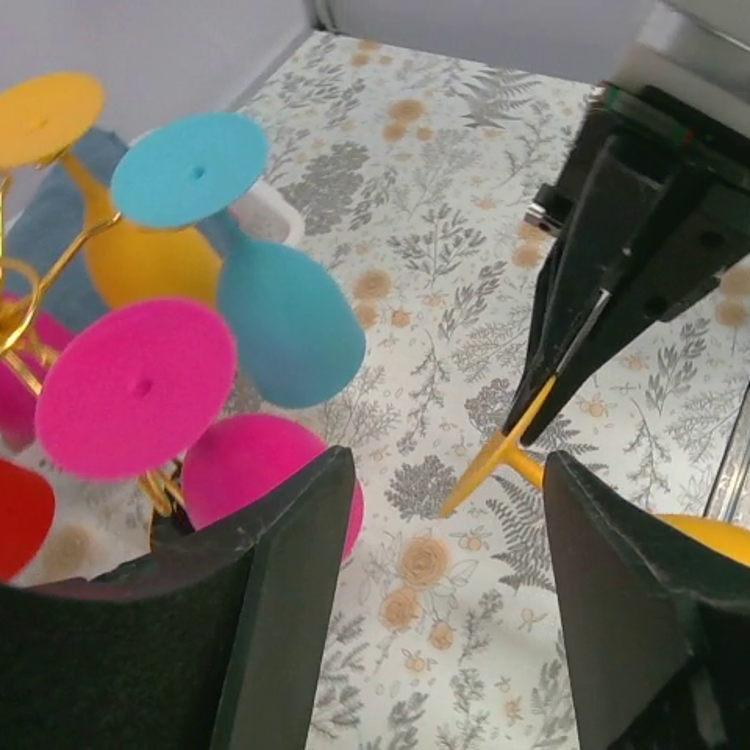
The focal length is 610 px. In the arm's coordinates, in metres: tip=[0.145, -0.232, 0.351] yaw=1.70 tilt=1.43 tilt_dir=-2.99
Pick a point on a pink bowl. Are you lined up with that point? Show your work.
Pink bowl: pixel (244, 453)
Going straight down, the gripper lands at: (501, 655)
Gap right in the image ≈ -0.104 m
Gap up in the image ≈ 0.054 m
Image right, in the arm's axes = (cos(yaw), sin(yaw)) = (cos(1.70), sin(1.70)) = (-0.129, 0.992)
Image up, in the arm's axes = (-sin(yaw), cos(yaw)) = (-0.992, -0.129)
Move = gap right × image right + gap up × image up = -0.104 × (-0.129, 0.992) + 0.054 × (-0.992, -0.129) = (-0.040, -0.110) m
Goal = tip + move = (0.145, -0.232) + (-0.040, -0.110) = (0.105, -0.342) m
Distance to move = √((-0.040)² + (-0.110)²) = 0.117 m
Lined up (within 0.02 m)? 0.117 ≥ 0.02, so no
